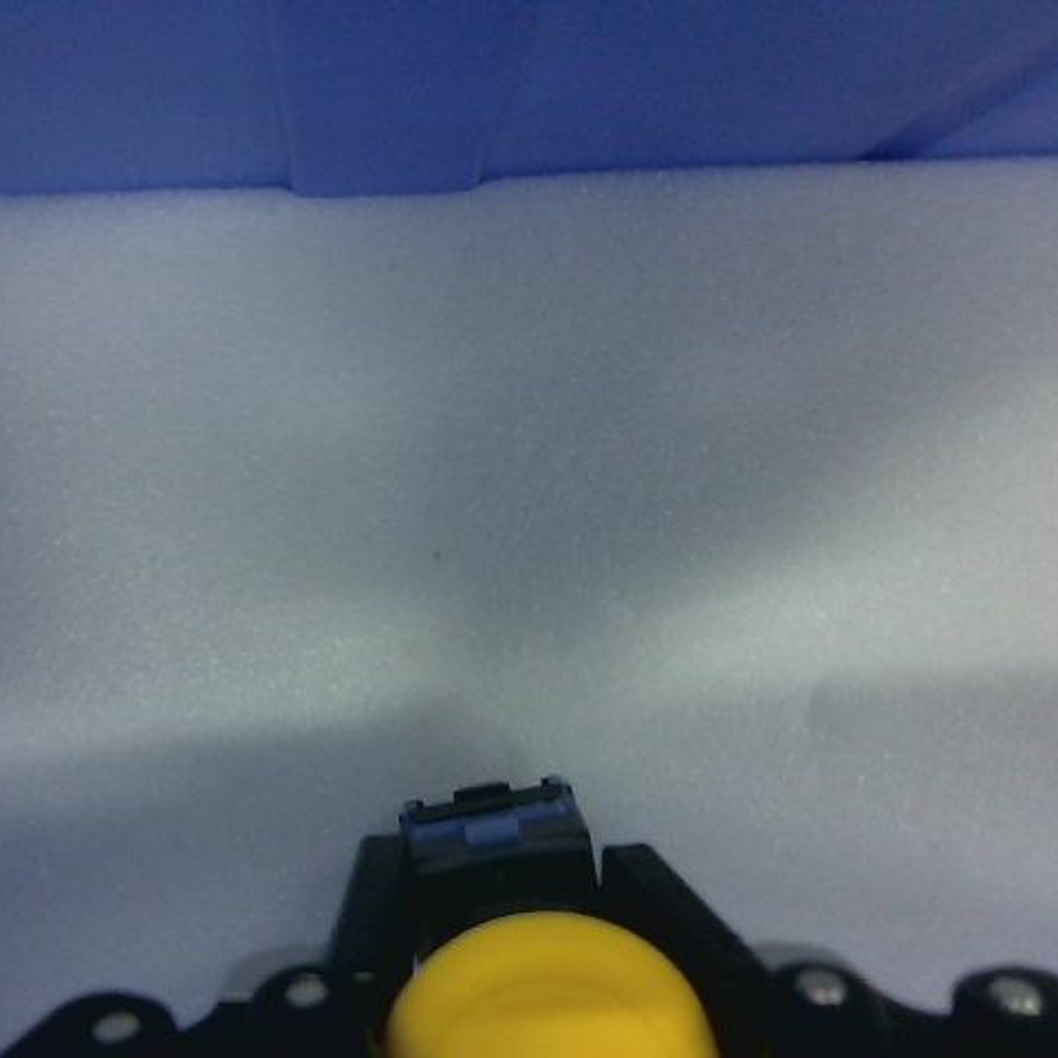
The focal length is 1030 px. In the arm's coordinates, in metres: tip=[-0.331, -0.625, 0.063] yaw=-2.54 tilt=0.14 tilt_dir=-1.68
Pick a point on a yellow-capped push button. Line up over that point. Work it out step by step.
Yellow-capped push button: at (545, 1003)
Going straight down, the gripper lands at: (480, 831)
Offset right in the picture ≈ -0.005 m, after correcting for the viewing angle (in raw pixels, the point is right of the landing spot)
Offset up in the picture ≈ 0.007 m, after correcting for the viewing angle (in raw pixels, the point is below the landing spot)
Picture right, in the arm's axes = (cos(yaw), sin(yaw)) = (cos(-2.54), sin(-2.54)) = (-0.824, -0.566)
Picture up, in the arm's axes = (-sin(yaw), cos(yaw)) = (0.566, -0.824)
Move = offset right × picture right + offset up × picture up = -0.005 × (-0.824, -0.566) + 0.007 × (0.566, -0.824) = (0.008, -0.003) m
Target = tip + move = (-0.331, -0.625) + (0.008, -0.003) = (-0.323, -0.628) m
Distance to move = √(0.008² + (-0.003)²) = 0.009 m
Lined up before the move (within 0.02 m)? 0.009 < 0.02, so yes
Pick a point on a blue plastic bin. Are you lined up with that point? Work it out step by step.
Blue plastic bin: at (384, 87)
Going straight down, the gripper lands at: (480, 831)
Offset right in the picture ≈ -0.017 m
Offset up in the picture ≈ 0.120 m
Picture right, in the arm's axes = (cos(yaw), sin(yaw)) = (cos(-2.54), sin(-2.54)) = (-0.824, -0.566)
Picture up, in the arm's axes = (-sin(yaw), cos(yaw)) = (0.566, -0.824)
Move = offset right × picture right + offset up × picture up = -0.017 × (-0.824, -0.566) + 0.120 × (0.566, -0.824) = (0.082, -0.089) m
Target = tip + move = (-0.331, -0.625) + (0.082, -0.089) = (-0.249, -0.714) m
Distance to move = √(0.082² + (-0.089)²) = 0.121 m
Lined up (within 0.02 m)? 0.121 ≥ 0.02, so no
